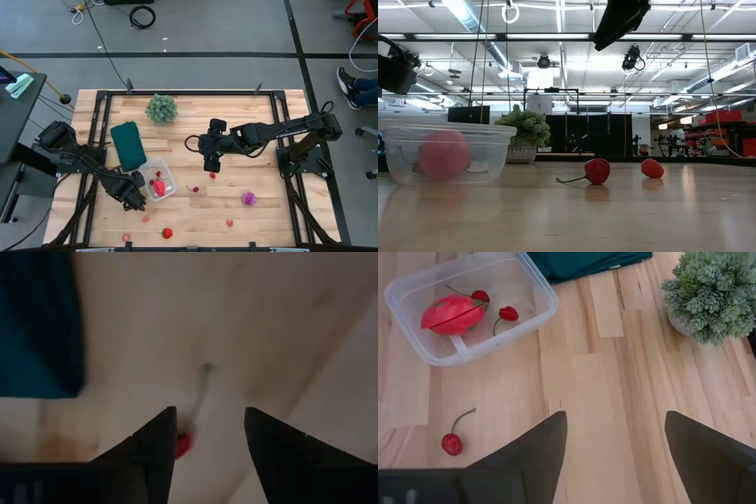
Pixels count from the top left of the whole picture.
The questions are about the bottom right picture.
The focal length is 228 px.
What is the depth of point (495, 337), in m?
0.269
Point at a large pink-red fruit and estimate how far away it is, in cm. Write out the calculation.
Location: (451, 314)
Opposite edges: (448, 334), (458, 294)
Size in the image = √((458 - 448)² + (334 - 294)²) = 41 px
Real size ≈ 5.1 cm
Depth = focal length · real size / size in the image = 228 · 5.1 / 41 = 28.4 cm
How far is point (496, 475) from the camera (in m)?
0.045
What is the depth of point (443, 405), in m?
0.280
